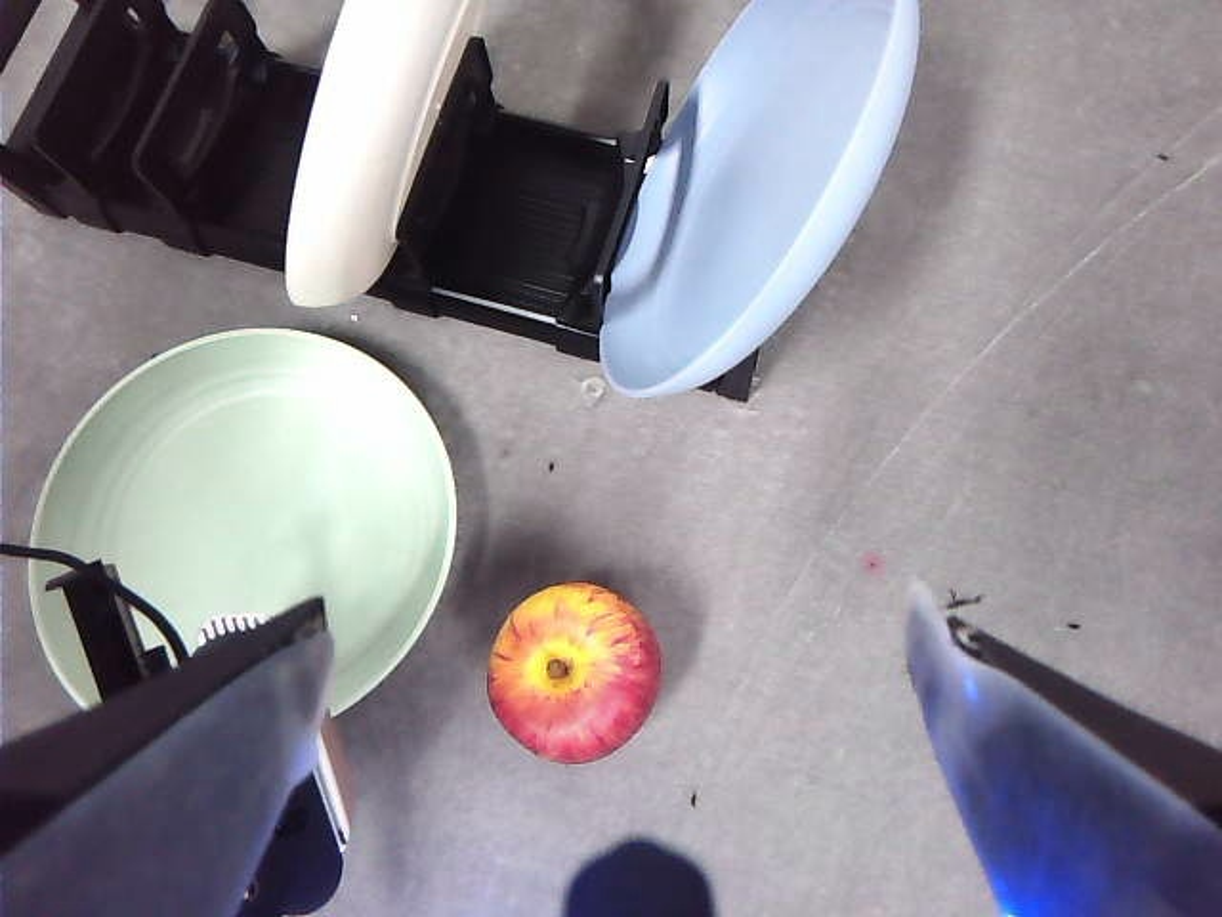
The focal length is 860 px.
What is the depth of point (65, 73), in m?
0.400
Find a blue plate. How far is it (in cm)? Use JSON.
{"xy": [764, 182], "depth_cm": 36.8}
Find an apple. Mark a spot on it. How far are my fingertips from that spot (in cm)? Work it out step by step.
Where the fingertips would meet: pixel (625, 621), depth ~ 13.4 cm
Apple: pixel (575, 669), depth ~ 33.7 cm
Forward = object depth - fingertip depth = 33.7 - 13.4 = 20.3 cm
Right of the fingertips ~ -2.0 cm
Down from the fingertips ~ 5.8 cm
Total distance = sqrt(forward**2 + right**2 + down**2) = sqrt(20.3**2 + (-2.0)**2 + 5.8**2) = 21.2 cm
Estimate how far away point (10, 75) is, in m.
0.483
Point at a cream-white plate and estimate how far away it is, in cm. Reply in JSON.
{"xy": [373, 144], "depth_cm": 28.7}
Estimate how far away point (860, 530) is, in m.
0.403
